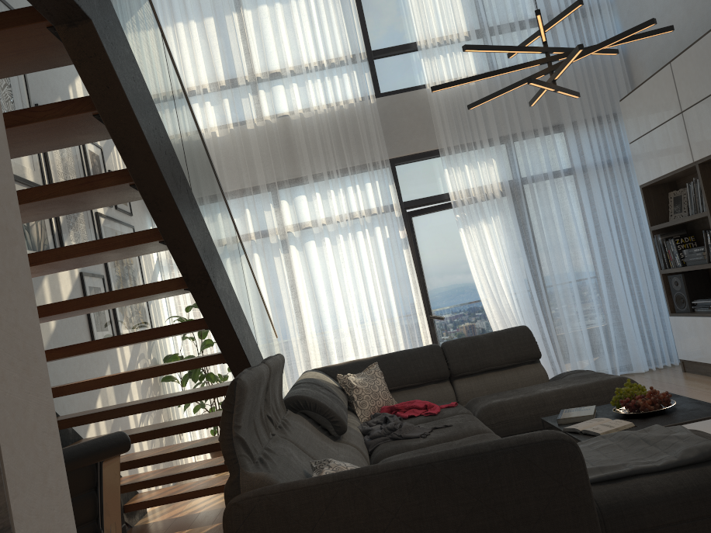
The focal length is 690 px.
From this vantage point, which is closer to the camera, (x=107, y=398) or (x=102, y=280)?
(x=107, y=398)

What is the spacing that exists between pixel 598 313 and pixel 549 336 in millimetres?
502

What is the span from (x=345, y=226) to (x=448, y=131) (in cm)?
132

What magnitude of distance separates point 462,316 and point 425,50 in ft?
8.55

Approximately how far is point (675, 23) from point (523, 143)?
1572 millimetres

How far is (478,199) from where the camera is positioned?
6466 mm

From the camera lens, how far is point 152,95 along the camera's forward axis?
2549 mm

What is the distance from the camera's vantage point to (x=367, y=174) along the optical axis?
6.63 meters

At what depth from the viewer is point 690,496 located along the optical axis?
2077mm

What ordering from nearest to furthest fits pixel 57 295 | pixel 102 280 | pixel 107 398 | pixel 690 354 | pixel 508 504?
pixel 508 504, pixel 57 295, pixel 107 398, pixel 102 280, pixel 690 354

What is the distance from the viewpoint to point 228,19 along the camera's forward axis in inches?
259

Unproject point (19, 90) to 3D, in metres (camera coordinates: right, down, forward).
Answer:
(-2.04, -1.07, 4.17)

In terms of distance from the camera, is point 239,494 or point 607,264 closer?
point 239,494

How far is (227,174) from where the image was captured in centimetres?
645

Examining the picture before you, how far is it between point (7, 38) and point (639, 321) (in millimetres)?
5989

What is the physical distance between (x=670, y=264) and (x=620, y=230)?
26.2 inches

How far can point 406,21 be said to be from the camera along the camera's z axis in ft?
22.7

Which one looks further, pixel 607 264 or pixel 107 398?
pixel 607 264

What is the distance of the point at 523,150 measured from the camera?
6510 millimetres

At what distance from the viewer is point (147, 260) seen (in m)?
6.22

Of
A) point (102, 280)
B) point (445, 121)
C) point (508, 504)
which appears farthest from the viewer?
point (445, 121)

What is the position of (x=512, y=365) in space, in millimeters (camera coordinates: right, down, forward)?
(1086, 681, 4761)

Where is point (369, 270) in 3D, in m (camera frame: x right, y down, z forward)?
(0.14, 0.04, 6.56)
